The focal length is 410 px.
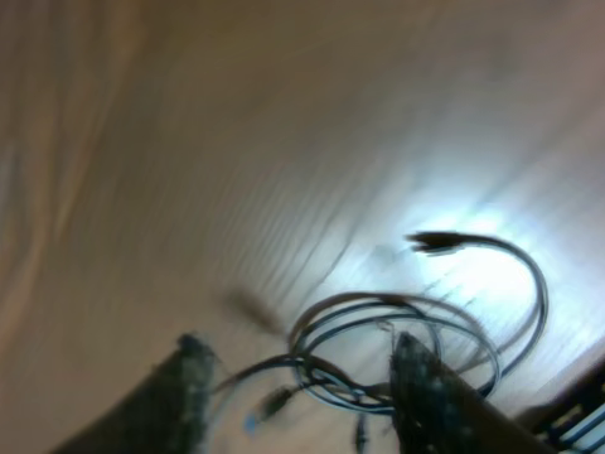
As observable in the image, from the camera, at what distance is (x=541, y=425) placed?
330 mm

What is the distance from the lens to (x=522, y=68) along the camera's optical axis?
0.22 metres

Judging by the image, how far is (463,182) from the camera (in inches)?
9.76

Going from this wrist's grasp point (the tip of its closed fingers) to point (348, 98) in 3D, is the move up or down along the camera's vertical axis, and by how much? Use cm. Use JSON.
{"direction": "up", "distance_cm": 10.5}

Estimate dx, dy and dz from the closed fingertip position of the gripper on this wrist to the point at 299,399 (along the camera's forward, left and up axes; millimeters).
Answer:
(228, 0, -101)

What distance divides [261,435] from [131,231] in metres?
0.20

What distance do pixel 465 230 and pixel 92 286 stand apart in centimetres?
25.3

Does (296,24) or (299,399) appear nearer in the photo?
(296,24)

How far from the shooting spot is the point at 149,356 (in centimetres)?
30.4

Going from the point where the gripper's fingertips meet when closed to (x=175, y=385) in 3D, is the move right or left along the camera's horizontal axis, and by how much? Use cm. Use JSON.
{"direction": "left", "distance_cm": 1.9}

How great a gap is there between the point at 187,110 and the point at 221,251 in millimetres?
91

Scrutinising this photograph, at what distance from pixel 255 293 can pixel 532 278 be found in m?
0.19

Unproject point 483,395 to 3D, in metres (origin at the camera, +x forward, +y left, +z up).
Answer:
(0.321, -0.141, -0.131)

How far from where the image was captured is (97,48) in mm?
215

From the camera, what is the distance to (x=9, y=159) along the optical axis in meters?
0.24

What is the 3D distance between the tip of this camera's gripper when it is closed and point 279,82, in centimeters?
17.2

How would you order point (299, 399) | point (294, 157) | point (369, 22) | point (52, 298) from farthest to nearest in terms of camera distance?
point (299, 399)
point (52, 298)
point (294, 157)
point (369, 22)

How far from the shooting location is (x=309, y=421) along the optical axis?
333 millimetres

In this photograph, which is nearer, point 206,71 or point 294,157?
point 206,71

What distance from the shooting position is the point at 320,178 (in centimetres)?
24.7

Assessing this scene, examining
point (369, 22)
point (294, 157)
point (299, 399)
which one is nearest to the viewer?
point (369, 22)

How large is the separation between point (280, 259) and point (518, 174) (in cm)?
15.5

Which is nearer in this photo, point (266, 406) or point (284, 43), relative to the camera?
point (284, 43)

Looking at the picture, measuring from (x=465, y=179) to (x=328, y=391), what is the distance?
189mm

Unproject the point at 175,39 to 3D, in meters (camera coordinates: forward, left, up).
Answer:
(0.214, 0.067, 0.099)

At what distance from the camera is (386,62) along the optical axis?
220 millimetres

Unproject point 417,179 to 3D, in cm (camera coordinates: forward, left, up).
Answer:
(24.7, -6.9, 2.8)
